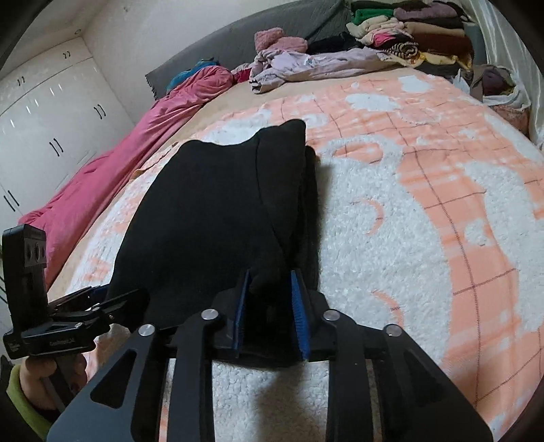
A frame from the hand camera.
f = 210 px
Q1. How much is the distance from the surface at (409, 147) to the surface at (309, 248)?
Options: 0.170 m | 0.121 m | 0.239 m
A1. 0.170 m

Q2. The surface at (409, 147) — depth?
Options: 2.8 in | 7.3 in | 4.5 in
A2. 7.3 in

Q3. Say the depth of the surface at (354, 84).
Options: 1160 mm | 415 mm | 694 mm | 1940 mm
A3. 415 mm

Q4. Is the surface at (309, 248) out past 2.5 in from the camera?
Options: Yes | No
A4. Yes

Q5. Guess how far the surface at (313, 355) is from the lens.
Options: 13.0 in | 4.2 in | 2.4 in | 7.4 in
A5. 2.4 in

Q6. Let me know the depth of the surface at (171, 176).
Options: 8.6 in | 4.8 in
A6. 8.6 in

